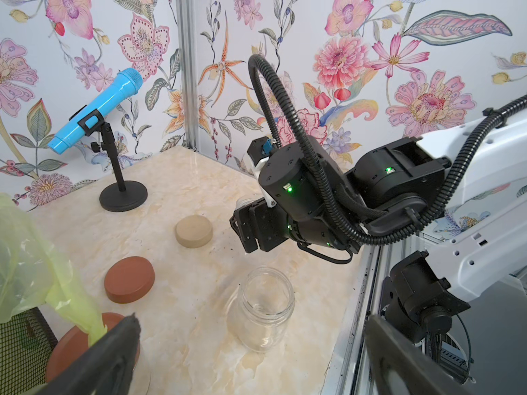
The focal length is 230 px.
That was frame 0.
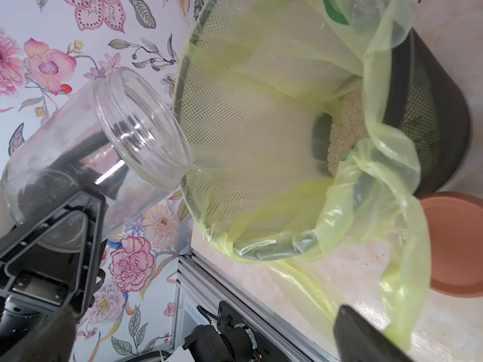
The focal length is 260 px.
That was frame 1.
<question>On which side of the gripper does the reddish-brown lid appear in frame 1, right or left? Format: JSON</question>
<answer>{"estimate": "right"}</answer>
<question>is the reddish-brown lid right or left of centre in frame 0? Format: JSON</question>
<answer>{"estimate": "left"}</answer>
